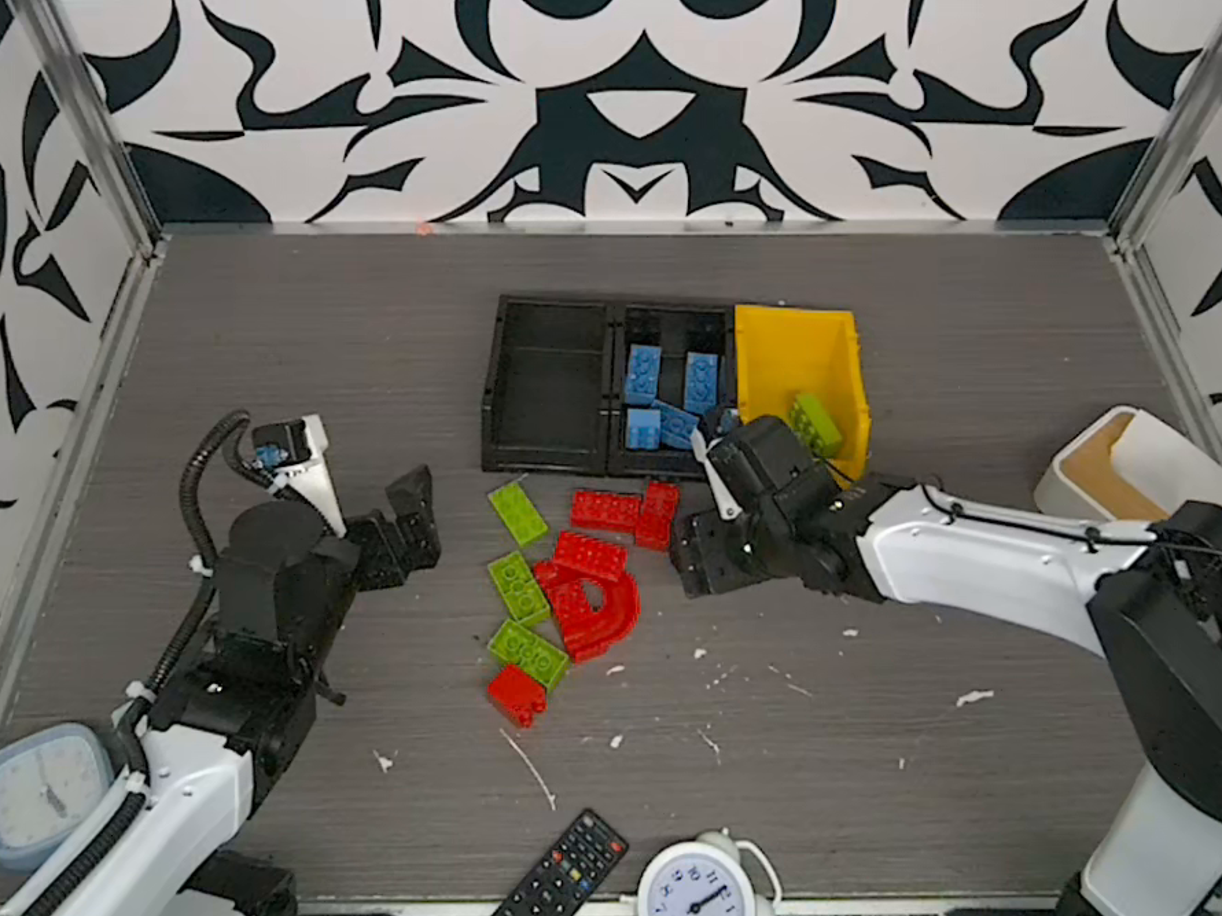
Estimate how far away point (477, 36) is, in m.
1.09
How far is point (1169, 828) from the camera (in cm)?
56.8
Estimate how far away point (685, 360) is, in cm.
109.1
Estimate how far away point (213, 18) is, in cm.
107.2
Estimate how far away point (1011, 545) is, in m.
0.58
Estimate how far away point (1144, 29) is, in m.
1.08
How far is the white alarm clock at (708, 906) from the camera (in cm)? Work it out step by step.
Physical span ≈ 11.2 cm
Endpoints: (635, 912), (780, 901)
Span in the image = √((780 - 635)² + (912 - 901)²) = 145 px
Focal length ≈ 1040 px
Depth = focal length × physical span / span in the image = 1040 × 11.2 / 145 = 80.3 cm
